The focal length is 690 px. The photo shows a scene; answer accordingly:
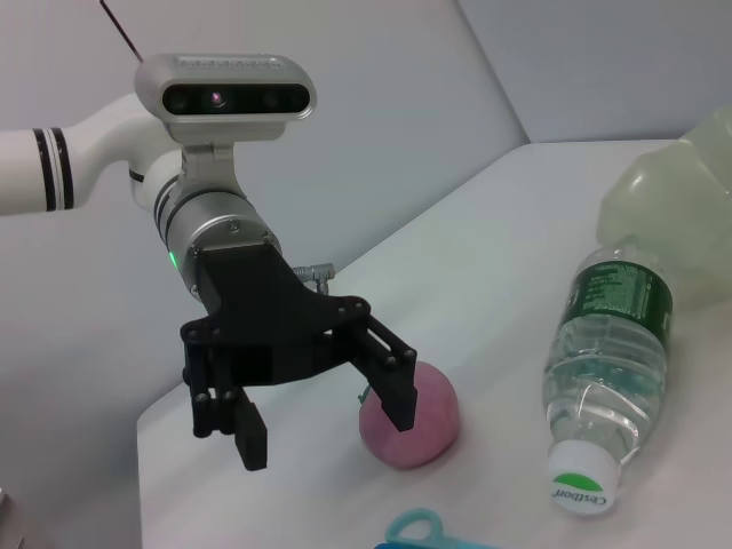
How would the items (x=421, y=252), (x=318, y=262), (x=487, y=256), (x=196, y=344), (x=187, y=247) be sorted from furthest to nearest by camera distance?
(x=318, y=262), (x=421, y=252), (x=487, y=256), (x=187, y=247), (x=196, y=344)

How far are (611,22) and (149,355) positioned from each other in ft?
2.023

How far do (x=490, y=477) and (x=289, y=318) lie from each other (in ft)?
0.496

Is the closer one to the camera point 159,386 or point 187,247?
point 187,247

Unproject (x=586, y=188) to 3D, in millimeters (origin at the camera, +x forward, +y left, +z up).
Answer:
(689, -210, 87)

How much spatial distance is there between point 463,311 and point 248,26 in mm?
438

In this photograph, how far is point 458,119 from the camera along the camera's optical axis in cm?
90.1

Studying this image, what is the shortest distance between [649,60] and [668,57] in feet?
0.081

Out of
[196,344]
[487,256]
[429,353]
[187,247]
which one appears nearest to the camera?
[196,344]

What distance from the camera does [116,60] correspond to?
30.35 inches

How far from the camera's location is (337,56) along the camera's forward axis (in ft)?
2.752

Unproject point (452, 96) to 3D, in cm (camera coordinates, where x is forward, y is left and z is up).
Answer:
(89.1, -10.1, 23.1)

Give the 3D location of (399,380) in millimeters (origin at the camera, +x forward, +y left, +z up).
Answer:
(356, -13, -54)

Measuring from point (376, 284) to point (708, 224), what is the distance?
363 mm

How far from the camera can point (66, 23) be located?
0.748 meters

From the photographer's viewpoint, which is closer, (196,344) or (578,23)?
(196,344)

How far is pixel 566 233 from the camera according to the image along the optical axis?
0.623 metres

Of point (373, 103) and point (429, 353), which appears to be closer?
point (429, 353)

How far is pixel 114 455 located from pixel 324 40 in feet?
1.823

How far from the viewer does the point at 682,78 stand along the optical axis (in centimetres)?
63.0

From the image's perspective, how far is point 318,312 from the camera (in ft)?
1.209

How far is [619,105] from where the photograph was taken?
0.726 metres

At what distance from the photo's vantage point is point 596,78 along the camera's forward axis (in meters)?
0.728
